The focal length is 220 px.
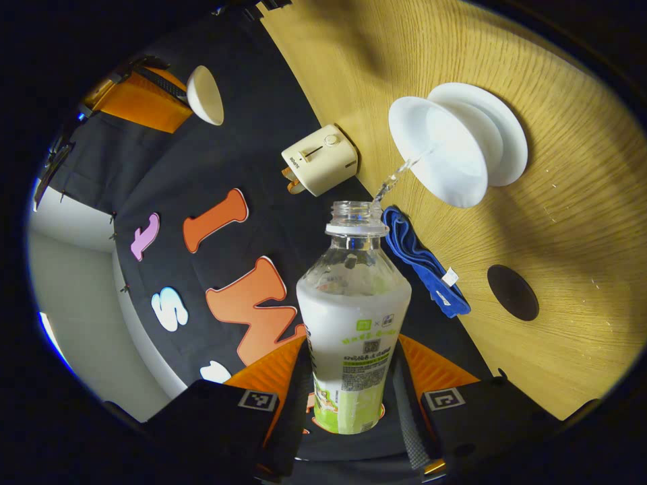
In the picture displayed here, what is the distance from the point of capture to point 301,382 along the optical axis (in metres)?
0.085

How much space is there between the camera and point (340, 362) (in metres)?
0.092

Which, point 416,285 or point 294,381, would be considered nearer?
point 294,381

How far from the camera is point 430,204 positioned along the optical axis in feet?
0.944

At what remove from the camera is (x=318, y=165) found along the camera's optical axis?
0.461m

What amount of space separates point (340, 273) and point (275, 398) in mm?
69

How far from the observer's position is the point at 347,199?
657mm

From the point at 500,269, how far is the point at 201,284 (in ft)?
2.747

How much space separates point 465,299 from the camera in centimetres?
35.9

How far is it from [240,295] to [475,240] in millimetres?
641

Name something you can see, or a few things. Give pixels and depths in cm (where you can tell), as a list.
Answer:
- wooden worktop [592,222]
- cream toaster [320,159]: 45.5 cm
- dark round coaster [512,292]: 17.5 cm
- folded blue cloth [423,259]: 40.5 cm
- teacup [440,158]
- bottle [353,316]: 8.2 cm

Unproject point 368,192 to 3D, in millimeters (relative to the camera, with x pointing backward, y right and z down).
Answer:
(-637, 137, -174)

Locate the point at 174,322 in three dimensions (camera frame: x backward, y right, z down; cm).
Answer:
(-69.8, -65.4, 37.8)

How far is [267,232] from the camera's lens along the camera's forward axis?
67.1 cm

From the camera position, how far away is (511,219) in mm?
134

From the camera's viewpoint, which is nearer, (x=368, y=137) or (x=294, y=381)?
(x=294, y=381)

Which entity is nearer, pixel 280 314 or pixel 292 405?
pixel 292 405

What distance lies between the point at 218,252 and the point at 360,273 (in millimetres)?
709
